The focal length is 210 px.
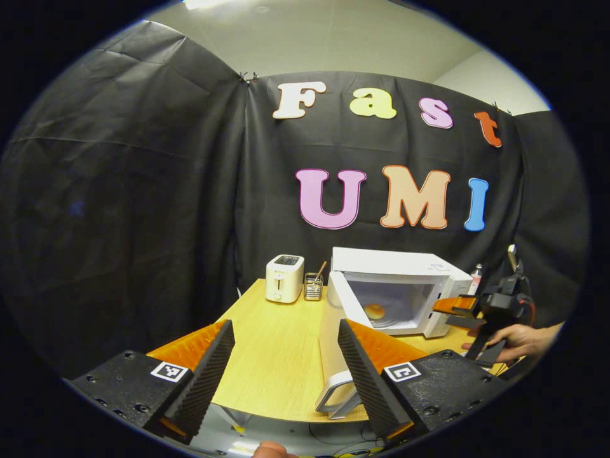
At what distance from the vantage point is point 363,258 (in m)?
0.577

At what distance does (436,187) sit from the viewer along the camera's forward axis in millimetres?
764

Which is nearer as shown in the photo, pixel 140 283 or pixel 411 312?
pixel 140 283

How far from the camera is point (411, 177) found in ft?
2.558

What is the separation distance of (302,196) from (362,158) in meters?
0.338

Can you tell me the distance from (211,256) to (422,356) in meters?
0.836

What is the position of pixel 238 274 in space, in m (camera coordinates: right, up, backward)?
(-0.322, -0.253, -0.931)

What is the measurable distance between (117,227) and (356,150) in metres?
0.946

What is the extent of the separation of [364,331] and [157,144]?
72.1 centimetres

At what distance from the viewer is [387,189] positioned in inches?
32.28

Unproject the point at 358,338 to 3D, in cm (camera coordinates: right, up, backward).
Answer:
(3.7, -8.1, -11.3)

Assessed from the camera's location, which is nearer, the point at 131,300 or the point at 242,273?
the point at 131,300

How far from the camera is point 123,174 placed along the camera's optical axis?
36.5 cm

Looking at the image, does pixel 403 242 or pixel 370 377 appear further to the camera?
pixel 403 242

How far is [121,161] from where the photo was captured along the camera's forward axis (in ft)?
1.140

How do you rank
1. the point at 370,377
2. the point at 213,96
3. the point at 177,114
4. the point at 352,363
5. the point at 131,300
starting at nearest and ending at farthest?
1. the point at 370,377
2. the point at 352,363
3. the point at 131,300
4. the point at 177,114
5. the point at 213,96

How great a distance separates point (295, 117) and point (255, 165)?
34.6cm

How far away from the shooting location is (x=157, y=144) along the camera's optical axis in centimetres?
46.1

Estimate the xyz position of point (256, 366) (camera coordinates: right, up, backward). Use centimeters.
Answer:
(-10.3, -35.7, -35.3)

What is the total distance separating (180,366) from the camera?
0.060m

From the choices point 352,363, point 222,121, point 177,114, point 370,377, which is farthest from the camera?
point 222,121

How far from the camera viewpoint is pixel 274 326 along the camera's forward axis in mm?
539

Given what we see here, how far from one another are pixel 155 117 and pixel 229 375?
2.745 feet
